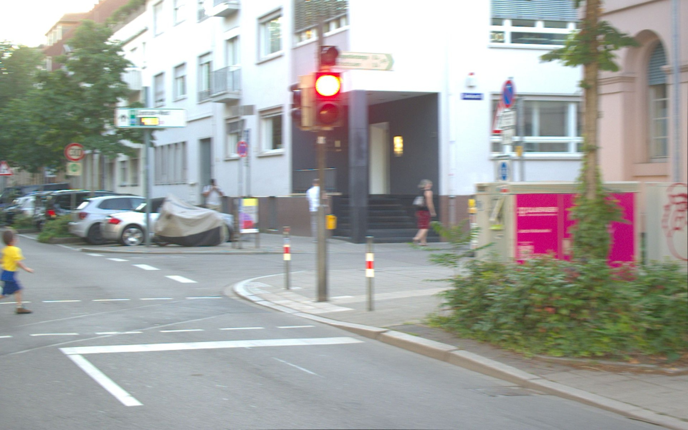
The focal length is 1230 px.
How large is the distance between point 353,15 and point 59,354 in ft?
74.5

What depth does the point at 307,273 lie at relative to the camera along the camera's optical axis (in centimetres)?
2175

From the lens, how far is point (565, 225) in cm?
1377

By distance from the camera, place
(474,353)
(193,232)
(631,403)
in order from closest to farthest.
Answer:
(631,403), (474,353), (193,232)

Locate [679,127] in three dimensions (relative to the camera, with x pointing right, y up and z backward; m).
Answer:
(5.76, 1.40, -20.95)

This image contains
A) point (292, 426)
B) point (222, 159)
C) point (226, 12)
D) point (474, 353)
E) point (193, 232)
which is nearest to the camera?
point (292, 426)

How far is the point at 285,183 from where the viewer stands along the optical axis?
39212mm

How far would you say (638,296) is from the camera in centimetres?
1099

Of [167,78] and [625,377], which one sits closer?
[625,377]

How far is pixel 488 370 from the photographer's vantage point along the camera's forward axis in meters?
11.0

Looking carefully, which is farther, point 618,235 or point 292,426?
point 618,235

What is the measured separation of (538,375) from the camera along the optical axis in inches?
416

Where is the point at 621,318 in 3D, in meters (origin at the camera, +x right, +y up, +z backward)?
(2.52, -0.97, -11.08)

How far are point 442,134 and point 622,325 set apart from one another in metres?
23.1

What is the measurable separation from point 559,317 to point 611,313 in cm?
59

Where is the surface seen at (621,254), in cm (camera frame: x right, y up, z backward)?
(270, -42, -1187)

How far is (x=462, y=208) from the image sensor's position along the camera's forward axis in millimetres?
33391

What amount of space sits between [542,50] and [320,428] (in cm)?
2708

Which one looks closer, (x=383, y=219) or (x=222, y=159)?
(x=383, y=219)

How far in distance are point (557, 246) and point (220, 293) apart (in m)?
6.58

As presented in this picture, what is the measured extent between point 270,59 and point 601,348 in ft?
101

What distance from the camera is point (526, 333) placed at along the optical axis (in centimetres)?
1154

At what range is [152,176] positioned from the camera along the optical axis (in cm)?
5961
